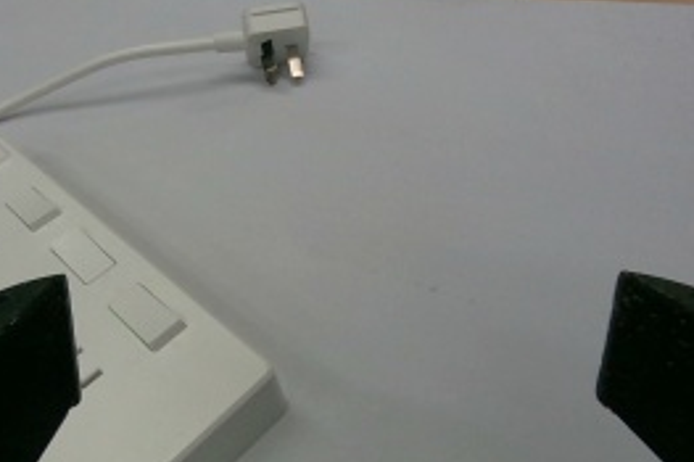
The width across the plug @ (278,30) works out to 3.4 centimeters.
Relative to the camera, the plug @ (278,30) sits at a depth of 30.5 centimeters.
